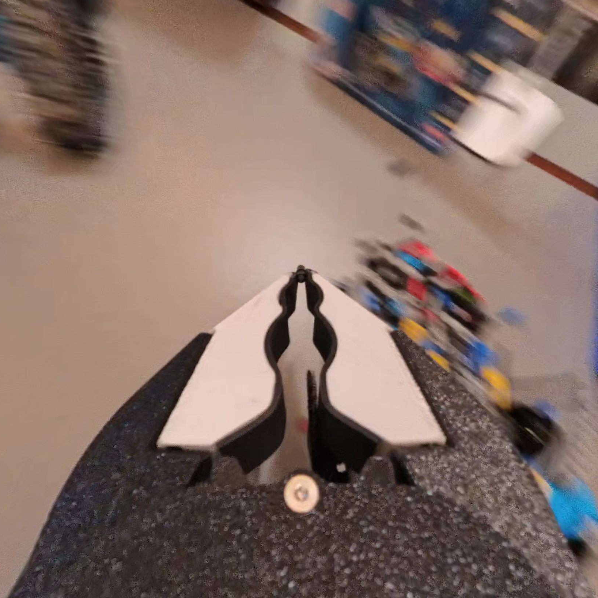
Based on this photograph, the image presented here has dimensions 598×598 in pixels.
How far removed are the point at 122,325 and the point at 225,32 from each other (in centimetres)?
34.2

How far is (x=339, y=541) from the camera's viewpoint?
45 millimetres

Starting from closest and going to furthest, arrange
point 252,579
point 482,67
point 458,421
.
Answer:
1. point 252,579
2. point 458,421
3. point 482,67

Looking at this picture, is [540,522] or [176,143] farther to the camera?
[176,143]

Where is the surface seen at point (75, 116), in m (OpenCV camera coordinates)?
(-0.153, -0.125, 0.209)

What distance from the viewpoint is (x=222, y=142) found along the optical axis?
0.874 feet

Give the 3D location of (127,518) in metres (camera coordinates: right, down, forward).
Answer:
(-0.030, 0.039, 0.051)

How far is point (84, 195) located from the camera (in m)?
0.225

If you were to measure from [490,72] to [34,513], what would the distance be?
417mm

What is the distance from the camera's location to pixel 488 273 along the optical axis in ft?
0.807

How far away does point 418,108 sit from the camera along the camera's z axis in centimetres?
28.4

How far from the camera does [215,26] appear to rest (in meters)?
0.335

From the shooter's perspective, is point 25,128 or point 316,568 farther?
point 25,128

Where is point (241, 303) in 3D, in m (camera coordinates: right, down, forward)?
(-0.039, 0.004, 0.206)

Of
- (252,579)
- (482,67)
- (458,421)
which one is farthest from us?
(482,67)

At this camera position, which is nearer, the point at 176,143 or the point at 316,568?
the point at 316,568

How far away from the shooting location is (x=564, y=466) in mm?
181

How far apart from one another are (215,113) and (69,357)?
23.9cm

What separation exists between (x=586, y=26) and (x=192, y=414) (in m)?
2.018

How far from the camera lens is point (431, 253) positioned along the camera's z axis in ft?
0.808

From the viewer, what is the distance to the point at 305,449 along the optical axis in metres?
0.173

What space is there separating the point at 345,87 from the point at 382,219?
0.546ft

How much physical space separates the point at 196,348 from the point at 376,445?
0.057 metres
